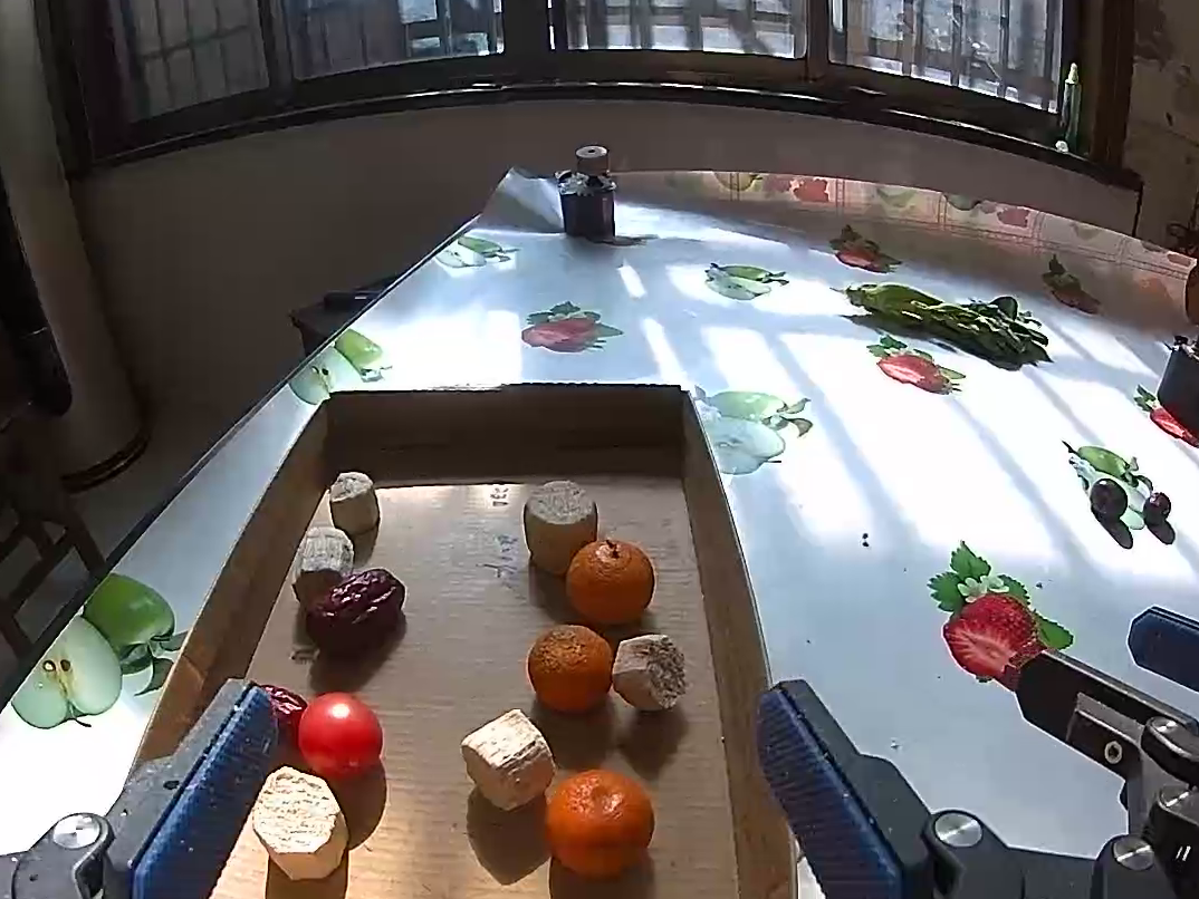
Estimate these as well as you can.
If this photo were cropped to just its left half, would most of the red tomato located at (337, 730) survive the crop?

yes

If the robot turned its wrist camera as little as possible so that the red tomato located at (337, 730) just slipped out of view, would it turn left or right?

right

